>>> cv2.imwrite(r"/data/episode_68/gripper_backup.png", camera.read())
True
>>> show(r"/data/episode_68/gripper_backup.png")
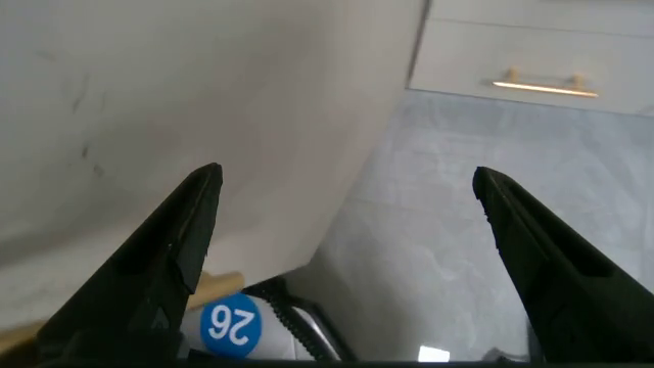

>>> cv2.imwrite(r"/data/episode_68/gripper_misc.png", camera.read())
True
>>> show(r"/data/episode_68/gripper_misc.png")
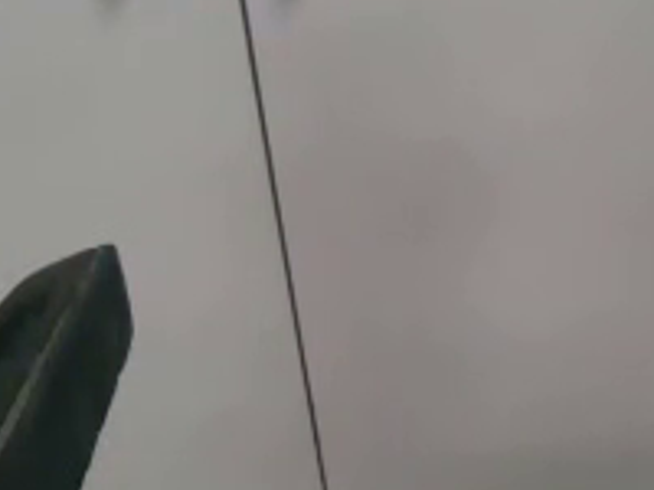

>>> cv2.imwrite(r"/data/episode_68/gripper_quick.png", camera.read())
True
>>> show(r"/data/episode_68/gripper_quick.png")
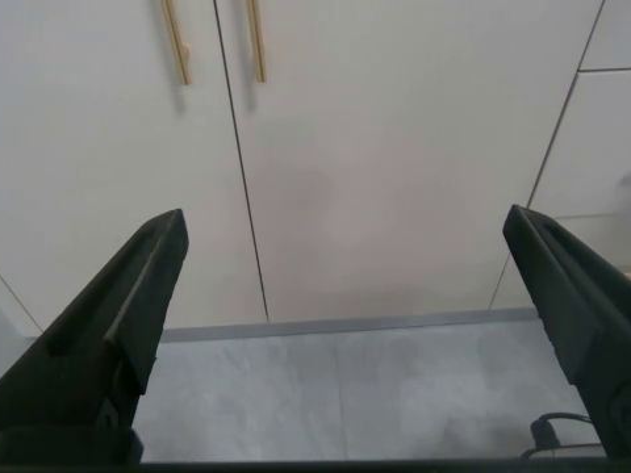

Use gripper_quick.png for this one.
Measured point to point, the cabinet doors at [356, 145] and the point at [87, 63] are 38.1 centimetres apart.
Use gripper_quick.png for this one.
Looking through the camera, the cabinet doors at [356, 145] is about 66.6 centimetres away.
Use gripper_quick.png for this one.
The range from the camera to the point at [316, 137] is 65.2 centimetres.
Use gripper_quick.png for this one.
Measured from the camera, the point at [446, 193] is 73.9 centimetres away.
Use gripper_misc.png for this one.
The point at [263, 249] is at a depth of 73.4 centimetres.
